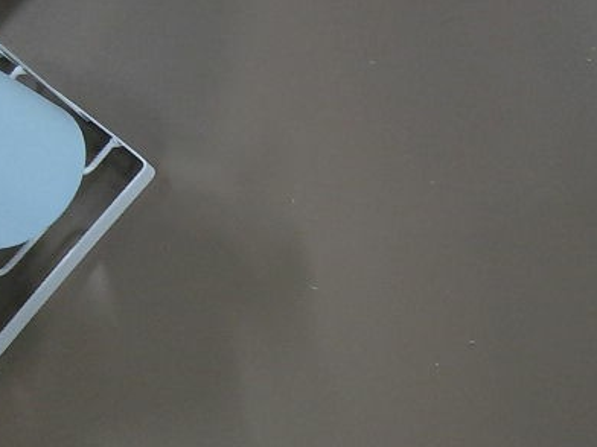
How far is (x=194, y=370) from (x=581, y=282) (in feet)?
0.706

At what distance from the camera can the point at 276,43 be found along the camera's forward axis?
0.431m

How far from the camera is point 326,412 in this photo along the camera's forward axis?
37.4cm

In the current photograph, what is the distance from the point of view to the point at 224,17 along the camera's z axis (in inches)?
17.34

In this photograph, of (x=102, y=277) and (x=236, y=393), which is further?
(x=102, y=277)

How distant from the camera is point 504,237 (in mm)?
382

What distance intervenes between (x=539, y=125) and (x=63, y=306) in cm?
28.8

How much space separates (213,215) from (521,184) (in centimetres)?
17.5

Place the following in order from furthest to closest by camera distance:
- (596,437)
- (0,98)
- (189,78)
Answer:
(189,78), (596,437), (0,98)

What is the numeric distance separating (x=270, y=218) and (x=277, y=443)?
0.123 m

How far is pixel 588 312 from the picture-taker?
0.366 metres

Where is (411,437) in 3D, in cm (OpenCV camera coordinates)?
(5.9, 11.2, 36.4)

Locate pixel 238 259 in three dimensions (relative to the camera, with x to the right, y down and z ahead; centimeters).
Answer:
(-3.3, 2.0, 40.2)

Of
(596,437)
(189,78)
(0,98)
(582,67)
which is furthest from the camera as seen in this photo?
(189,78)

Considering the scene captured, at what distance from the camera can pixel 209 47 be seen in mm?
437

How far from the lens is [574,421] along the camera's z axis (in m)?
0.353

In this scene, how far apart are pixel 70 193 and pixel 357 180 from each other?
0.153m

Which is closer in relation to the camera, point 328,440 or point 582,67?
point 328,440

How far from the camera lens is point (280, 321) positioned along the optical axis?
39.0cm

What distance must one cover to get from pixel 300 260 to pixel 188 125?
0.107 m

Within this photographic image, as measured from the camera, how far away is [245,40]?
0.435 metres

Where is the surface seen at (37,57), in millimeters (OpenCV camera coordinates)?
(-158, -101, 453)

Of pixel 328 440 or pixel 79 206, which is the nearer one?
pixel 328 440
